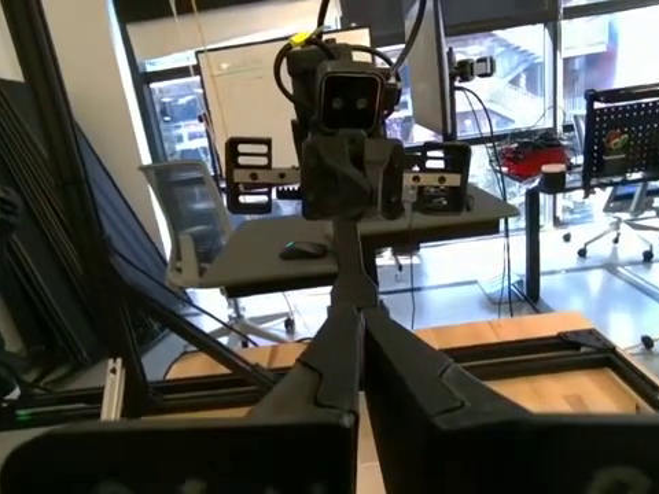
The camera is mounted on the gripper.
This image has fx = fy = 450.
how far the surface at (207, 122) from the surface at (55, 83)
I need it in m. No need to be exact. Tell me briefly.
Roughly 2.65 m in a straight line.
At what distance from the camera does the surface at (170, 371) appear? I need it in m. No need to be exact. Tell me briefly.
0.80 m.
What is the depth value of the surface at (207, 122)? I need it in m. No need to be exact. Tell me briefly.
I'd estimate 3.08 m.
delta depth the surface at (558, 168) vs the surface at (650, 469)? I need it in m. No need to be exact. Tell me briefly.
Something like 2.13 m.
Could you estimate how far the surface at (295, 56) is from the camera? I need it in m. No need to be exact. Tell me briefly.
Roughly 0.38 m from the viewpoint.
